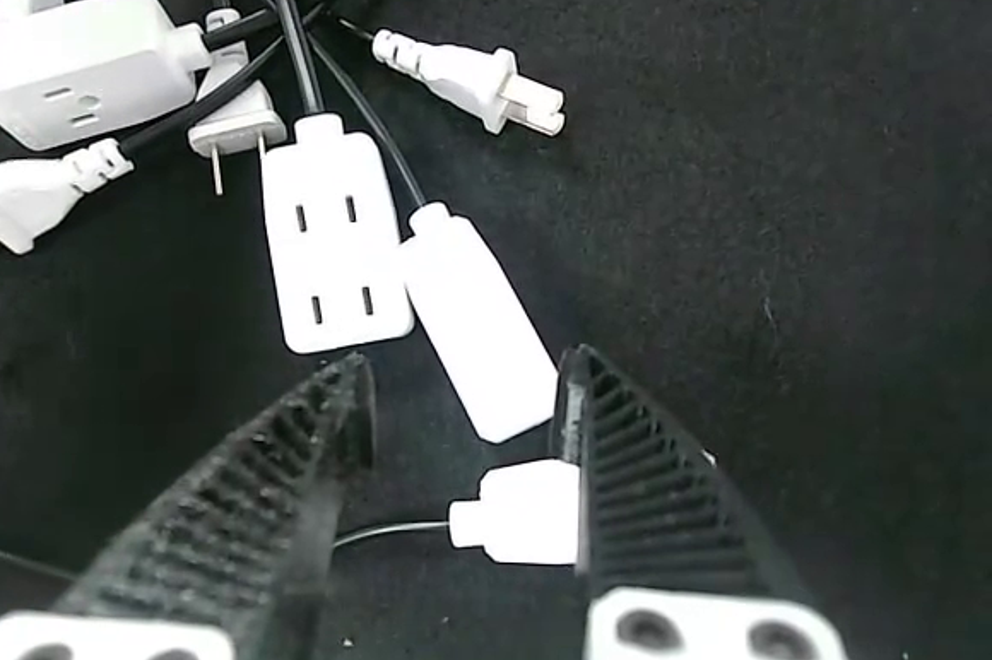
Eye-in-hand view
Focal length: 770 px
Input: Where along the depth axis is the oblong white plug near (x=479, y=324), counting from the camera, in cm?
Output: 16.4
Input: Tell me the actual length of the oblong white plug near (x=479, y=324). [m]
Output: 0.055
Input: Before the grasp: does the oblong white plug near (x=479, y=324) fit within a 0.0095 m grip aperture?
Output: no
